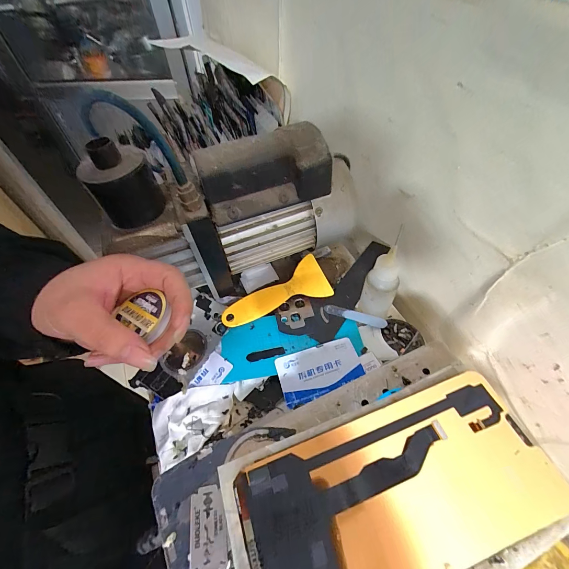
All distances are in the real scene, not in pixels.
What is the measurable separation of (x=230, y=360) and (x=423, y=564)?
0.231 meters

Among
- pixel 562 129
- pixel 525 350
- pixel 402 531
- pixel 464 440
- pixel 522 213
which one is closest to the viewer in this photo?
pixel 402 531

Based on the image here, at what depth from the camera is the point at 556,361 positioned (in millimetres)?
267

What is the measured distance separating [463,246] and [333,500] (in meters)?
0.289

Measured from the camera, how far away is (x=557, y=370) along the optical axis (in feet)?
0.881

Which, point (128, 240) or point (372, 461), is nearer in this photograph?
point (372, 461)

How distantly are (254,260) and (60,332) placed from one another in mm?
192

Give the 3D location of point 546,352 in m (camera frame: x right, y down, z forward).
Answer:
(0.246, 0.064, 0.272)

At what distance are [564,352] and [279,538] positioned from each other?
284mm

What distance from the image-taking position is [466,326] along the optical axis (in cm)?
34.5

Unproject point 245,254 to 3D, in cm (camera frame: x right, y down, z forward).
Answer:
(-4.3, -3.3, 31.8)

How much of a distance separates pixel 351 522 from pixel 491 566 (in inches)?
4.07

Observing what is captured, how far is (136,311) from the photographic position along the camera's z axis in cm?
22.1

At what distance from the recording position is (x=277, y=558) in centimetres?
13.6

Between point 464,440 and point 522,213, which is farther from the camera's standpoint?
point 522,213

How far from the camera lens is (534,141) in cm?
22.8

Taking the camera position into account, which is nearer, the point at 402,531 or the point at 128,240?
the point at 402,531

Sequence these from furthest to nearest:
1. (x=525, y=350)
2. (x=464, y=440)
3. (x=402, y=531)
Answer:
(x=525, y=350) → (x=464, y=440) → (x=402, y=531)

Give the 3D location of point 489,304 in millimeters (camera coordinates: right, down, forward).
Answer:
(216, 21, 307)

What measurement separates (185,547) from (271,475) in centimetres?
8.5

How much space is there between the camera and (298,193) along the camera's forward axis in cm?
29.2

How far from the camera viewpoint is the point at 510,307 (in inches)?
11.34

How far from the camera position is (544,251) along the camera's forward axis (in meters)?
0.247
